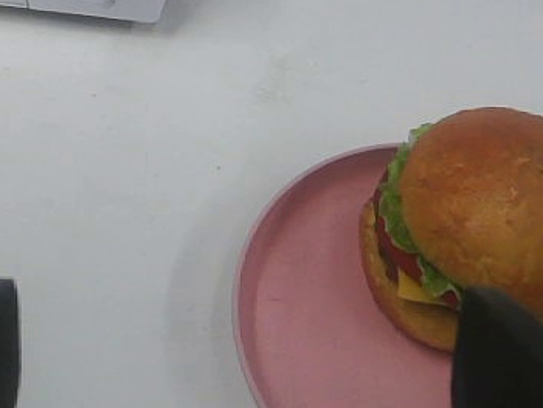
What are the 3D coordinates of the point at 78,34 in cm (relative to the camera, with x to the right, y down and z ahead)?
(-13.5, -11.8, 53.1)

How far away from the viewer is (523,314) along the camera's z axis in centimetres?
11.1

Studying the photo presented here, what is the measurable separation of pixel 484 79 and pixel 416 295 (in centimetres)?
22.8

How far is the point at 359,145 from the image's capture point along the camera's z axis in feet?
1.573

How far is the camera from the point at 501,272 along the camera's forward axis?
1.044 ft

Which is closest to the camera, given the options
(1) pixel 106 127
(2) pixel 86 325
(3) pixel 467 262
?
(3) pixel 467 262

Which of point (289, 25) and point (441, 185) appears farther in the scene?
point (289, 25)

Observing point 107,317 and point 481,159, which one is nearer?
point 481,159

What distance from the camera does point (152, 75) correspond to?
0.509m

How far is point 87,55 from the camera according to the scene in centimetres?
51.9

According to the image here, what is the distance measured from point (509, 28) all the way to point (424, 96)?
0.339 ft

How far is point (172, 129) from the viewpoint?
0.479m

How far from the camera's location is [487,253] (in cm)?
31.8

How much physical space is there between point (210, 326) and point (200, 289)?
22 mm

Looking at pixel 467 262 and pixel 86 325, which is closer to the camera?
pixel 467 262

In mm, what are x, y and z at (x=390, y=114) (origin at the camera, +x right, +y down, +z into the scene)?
(76, -58, 498)

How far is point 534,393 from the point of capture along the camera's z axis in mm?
101

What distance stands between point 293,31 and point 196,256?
0.203 meters

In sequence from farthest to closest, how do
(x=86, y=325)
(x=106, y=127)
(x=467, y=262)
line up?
1. (x=106, y=127)
2. (x=86, y=325)
3. (x=467, y=262)

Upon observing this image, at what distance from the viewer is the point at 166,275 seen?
41.3cm

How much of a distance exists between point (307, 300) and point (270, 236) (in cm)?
3.8

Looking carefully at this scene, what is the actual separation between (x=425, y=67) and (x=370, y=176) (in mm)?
127

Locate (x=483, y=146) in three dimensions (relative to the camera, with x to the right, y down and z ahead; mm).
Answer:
(88, -24, 327)
